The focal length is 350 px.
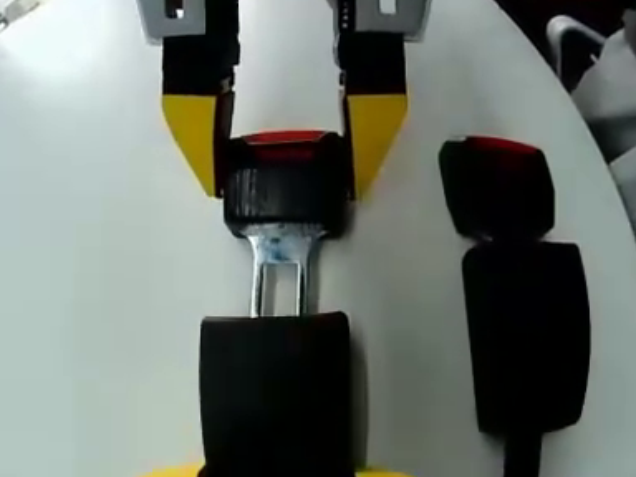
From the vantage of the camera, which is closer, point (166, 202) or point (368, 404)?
point (368, 404)

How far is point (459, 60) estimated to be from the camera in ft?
0.675

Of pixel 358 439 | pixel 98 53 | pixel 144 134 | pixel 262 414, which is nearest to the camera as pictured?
pixel 262 414

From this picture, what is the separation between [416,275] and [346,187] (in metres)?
0.046

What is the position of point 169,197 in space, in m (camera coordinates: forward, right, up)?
(0.159, -0.071, 0.022)

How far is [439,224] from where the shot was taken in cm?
15.4

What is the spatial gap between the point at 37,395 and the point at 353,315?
15.8 cm

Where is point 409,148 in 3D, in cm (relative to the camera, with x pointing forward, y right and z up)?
(17.1, 4.7, 4.7)

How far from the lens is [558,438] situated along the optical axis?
0.372ft

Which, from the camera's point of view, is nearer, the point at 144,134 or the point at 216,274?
the point at 216,274

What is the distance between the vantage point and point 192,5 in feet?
0.311

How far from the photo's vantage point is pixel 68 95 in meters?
0.202

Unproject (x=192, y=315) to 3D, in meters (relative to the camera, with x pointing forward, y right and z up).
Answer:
(0.136, -0.052, -0.031)

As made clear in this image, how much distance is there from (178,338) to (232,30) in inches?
4.82

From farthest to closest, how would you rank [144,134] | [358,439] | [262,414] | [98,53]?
[98,53] > [144,134] > [358,439] > [262,414]

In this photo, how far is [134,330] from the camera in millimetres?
133

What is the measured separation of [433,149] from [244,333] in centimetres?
13.1

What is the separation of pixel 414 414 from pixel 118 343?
0.423ft

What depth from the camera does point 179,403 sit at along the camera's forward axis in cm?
12.1

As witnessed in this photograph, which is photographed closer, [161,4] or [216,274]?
[161,4]

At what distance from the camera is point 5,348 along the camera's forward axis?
12.6cm

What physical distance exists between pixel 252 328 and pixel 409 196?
97mm

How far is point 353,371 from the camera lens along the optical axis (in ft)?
0.418
